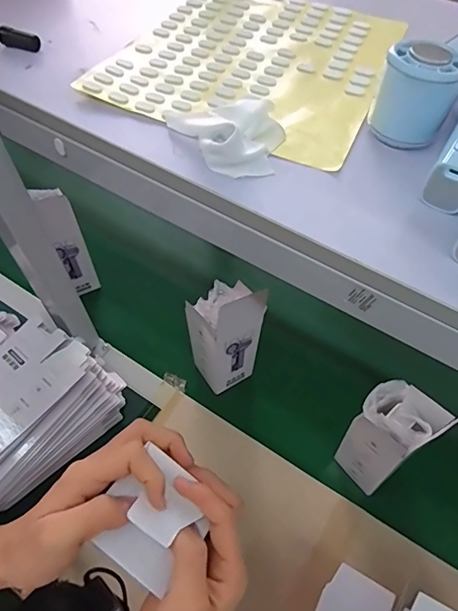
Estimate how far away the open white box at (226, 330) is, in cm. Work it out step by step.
Endpoints: (217, 280), (217, 394)
Real size ≈ 17.1 cm
Apparent size = 394 - 280 = 114 px
Focal length ≈ 450 px
Distance = focal length × real size / apparent size = 450 × 17.1 / 114 = 67.5 cm
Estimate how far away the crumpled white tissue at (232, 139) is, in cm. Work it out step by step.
Endpoints: (168, 128), (284, 129)
Real size ≈ 8.9 cm
Apparent size = √((284 - 168)² + (129 - 128)²) = 116 px
Distance = focal length × real size / apparent size = 450 × 8.9 / 116 = 34.5 cm
